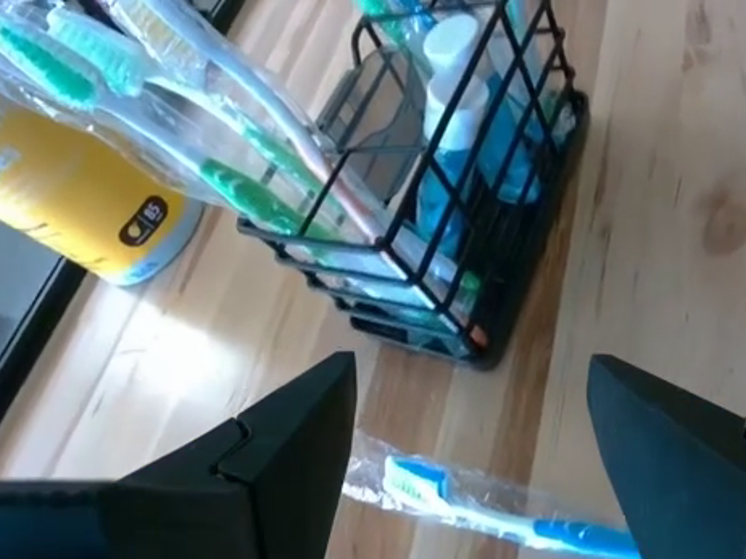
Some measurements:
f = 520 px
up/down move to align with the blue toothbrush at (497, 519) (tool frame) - Down: 9.1 centimeters
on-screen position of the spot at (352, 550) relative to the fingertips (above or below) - Below
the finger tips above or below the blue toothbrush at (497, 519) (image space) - Above
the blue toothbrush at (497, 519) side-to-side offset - Right: 1.8 centimeters
